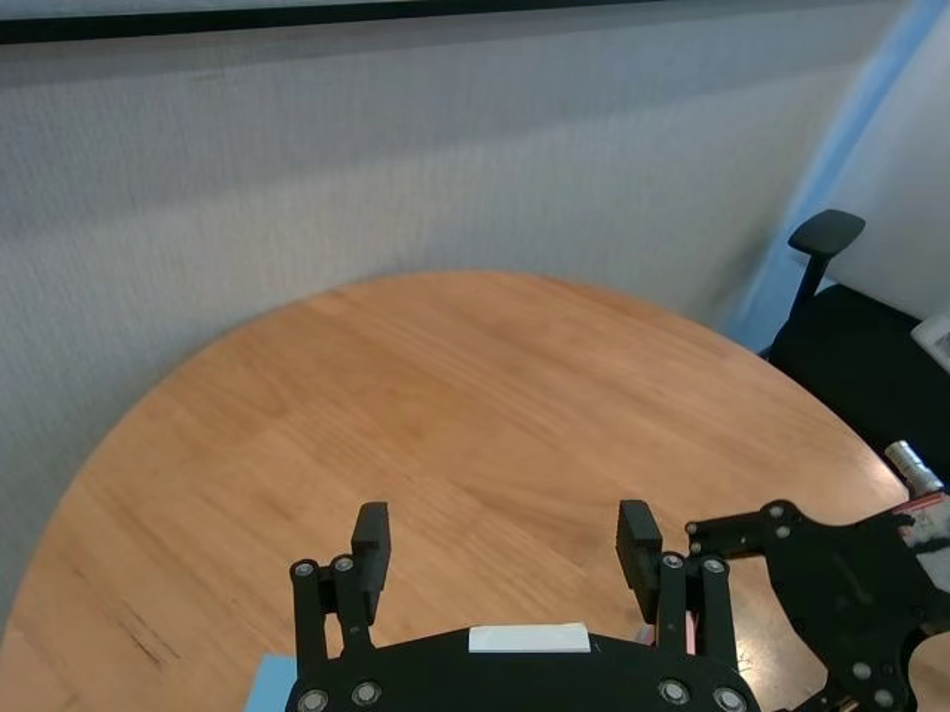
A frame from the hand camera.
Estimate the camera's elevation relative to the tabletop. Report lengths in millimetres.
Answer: The camera is at 328 mm.
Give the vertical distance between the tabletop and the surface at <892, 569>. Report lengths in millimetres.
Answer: Its height is 126 mm.
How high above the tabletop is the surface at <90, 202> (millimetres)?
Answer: Its height is 135 mm.
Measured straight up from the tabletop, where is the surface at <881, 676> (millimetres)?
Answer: It's 108 mm up.
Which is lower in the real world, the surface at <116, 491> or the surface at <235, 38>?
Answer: The surface at <116, 491> is lower.
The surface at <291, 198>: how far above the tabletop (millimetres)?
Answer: It's 102 mm up.
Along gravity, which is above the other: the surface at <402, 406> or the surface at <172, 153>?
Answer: The surface at <172, 153> is higher.
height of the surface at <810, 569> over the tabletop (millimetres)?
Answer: Its height is 109 mm.
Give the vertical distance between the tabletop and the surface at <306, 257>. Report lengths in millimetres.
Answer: Its height is 42 mm.
